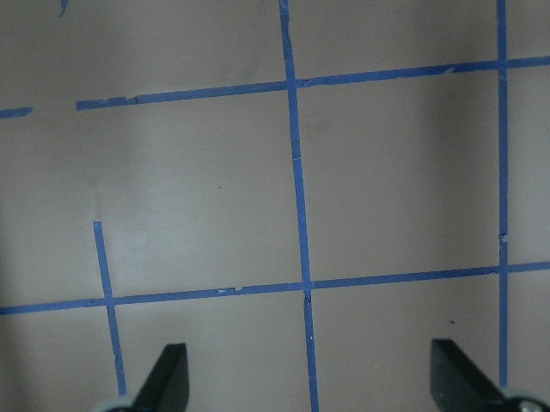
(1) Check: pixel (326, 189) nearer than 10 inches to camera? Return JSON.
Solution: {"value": false}
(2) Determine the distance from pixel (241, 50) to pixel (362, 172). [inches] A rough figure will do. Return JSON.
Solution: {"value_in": 8}
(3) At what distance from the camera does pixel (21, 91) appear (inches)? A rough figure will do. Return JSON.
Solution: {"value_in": 18}
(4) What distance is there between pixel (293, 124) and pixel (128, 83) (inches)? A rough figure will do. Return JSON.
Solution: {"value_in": 8}
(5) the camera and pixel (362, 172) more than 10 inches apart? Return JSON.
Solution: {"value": true}
